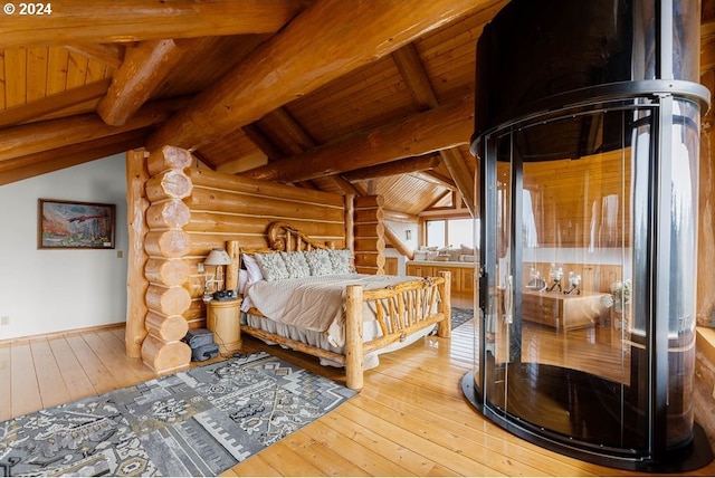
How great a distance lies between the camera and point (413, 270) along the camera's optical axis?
29.6 ft

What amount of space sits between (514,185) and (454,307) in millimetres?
3962

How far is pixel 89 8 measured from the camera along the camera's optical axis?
5.60 ft

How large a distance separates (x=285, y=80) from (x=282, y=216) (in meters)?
3.10

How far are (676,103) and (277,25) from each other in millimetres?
2491

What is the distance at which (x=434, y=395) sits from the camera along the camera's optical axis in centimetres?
269

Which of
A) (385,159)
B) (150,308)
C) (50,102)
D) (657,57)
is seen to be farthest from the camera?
(385,159)

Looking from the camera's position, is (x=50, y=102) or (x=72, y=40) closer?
(x=72, y=40)

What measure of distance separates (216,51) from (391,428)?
3.70 metres

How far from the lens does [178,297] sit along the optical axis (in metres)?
3.37

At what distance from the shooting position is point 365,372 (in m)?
3.21

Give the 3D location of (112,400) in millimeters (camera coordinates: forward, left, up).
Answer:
(2621, 2007, -1321)

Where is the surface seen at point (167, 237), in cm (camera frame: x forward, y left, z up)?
(333, 198, 2)

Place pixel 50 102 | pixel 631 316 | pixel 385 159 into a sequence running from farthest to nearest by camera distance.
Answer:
pixel 385 159
pixel 50 102
pixel 631 316

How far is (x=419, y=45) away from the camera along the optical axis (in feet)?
11.7

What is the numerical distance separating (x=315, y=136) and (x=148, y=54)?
3300 mm

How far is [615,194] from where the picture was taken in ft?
8.24

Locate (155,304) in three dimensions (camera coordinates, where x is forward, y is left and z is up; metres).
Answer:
(3.45, 2.17, -0.70)

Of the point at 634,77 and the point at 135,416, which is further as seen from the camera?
the point at 135,416

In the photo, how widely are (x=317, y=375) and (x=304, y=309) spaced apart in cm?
69

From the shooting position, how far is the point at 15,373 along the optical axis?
10.4 feet

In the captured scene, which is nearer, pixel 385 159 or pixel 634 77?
pixel 634 77

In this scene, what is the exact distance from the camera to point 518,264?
10.1 feet
